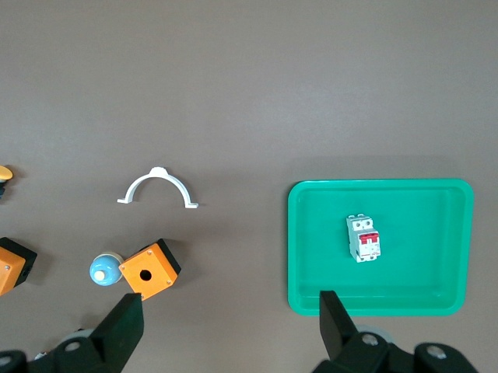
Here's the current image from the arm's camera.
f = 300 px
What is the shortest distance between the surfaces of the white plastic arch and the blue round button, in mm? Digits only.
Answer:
106
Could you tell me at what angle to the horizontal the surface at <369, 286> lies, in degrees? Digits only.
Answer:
2
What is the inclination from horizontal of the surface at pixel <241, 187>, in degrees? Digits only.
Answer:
0
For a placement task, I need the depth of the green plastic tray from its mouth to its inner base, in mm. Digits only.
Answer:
28
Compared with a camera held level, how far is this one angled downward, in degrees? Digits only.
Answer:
81
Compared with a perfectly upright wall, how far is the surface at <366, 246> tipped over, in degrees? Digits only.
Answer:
86
